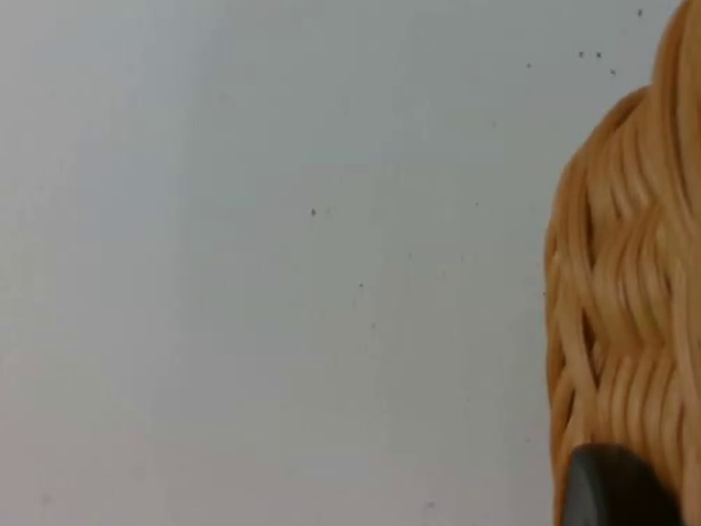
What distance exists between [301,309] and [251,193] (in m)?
0.026

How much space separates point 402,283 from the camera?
17.2cm

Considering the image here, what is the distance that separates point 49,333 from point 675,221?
114mm

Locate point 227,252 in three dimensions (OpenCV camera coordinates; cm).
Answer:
(-2.4, -0.2, 17.1)

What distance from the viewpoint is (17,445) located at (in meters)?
0.156

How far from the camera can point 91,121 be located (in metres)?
0.166

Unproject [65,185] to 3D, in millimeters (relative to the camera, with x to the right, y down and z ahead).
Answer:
(-54, -15, 163)

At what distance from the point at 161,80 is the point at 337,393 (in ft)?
0.235

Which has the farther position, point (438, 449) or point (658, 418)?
point (438, 449)

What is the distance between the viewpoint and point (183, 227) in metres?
0.169

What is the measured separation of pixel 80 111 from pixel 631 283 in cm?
11.0

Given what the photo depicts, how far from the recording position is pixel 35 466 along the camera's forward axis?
0.157m

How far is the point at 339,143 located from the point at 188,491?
2.98 inches

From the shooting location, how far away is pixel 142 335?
164 mm

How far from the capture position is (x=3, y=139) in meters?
0.161

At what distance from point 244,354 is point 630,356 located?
83mm

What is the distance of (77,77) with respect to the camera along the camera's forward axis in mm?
166

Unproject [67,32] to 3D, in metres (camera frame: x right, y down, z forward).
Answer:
(-0.055, -0.045, 0.167)

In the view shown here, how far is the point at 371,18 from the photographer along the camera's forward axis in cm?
18.3

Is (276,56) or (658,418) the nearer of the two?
(658,418)
